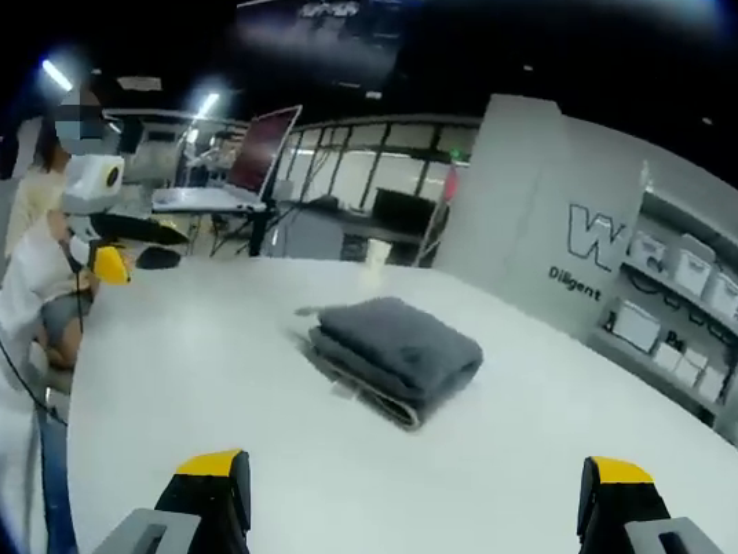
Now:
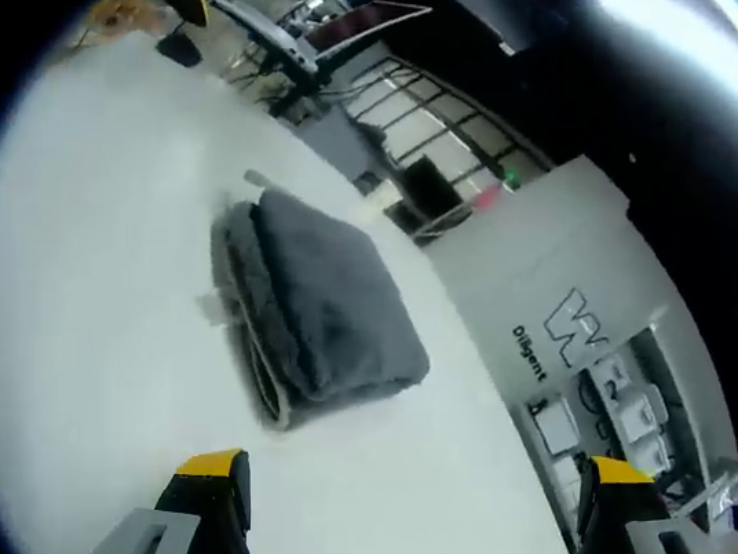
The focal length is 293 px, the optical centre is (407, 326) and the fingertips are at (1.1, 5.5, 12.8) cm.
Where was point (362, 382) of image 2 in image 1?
[445, 376]
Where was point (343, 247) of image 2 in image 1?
[386, 313]
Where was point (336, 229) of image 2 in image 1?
[374, 307]
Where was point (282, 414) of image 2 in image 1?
[413, 417]
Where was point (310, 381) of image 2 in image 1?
[418, 389]
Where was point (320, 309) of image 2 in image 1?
[399, 353]
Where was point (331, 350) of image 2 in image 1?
[418, 369]
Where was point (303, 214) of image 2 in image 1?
[352, 312]
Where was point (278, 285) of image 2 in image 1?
[369, 357]
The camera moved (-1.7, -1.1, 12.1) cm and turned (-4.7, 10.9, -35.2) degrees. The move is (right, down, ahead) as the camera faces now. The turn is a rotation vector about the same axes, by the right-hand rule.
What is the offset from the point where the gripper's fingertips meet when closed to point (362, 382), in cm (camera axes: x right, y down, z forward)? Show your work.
Match in image 1: (445, 376)
Lens distortion: small
Without the rotation = (445, 376) rotated by (4.7, -10.9, 35.2) degrees = (364, 349)
Parallax in y = 349 - 382 = -33 px
Pixels from centre = 349 - 326 = 23 px
Depth = (focal length * move down - pixels from centre * move ahead) / parallax = (293 * (-1.1) - 23 * 12.1) / (-33) = (-322.3 - 278.3) / (-33) = -600.6 / (-33) = 18.2 cm
Right of the camera = (x - centre x) * depth / focal length = (362 - 407) * 18.2 / 293 = -2.8 cm
Down from the camera = (y - centre y) * depth / focal length = (382 - 326) * 18.2 / 293 = 3.5 cm
From the fingertips = (right, down, depth) - fingertips = (-2.8, 3.5, 18.2) - (1.1, 5.5, 12.8) = (-3.9, -2.0, 5.4) cm
Between the fingers? no
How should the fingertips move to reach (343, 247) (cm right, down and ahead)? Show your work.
Match in image 1: (386, 313)
Lens distortion: too large to triangulate
Estimated depth: about 24.2 cm
Right of the camera: about -5.5 cm
Down from the camera: about -6.8 cm
From the fingertips = (right, down, depth) - fingertips = (-5.5, -6.8, 24.2) - (1.1, 5.5, 12.8) = (-6.6, -12.3, 11.4) cm
Between the fingers? no
